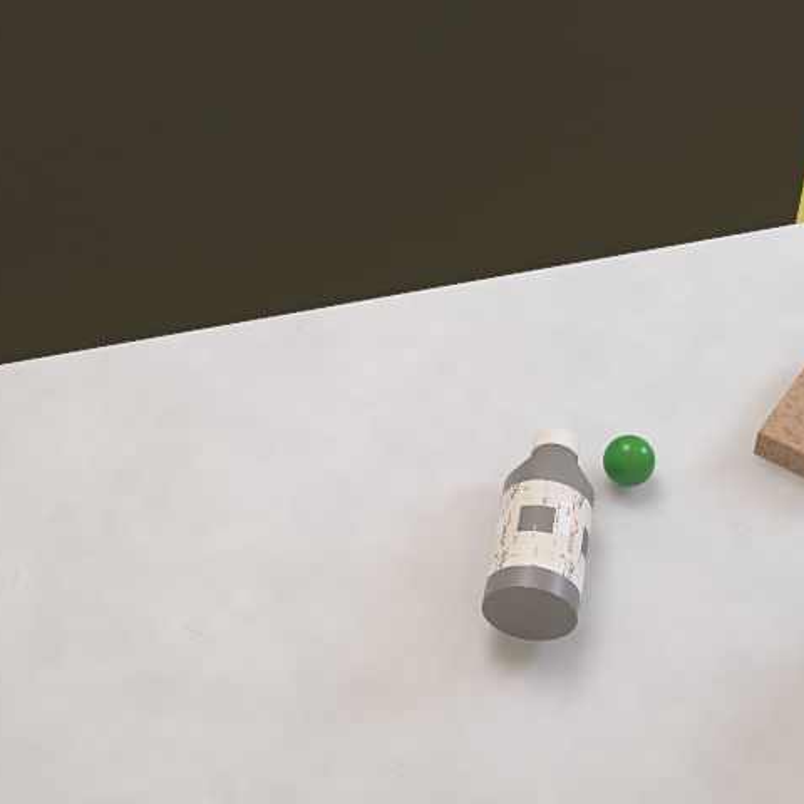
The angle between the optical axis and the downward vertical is 40°.
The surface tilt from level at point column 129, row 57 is 90°.
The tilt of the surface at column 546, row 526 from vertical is 82°.
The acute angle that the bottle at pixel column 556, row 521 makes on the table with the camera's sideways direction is 80°.
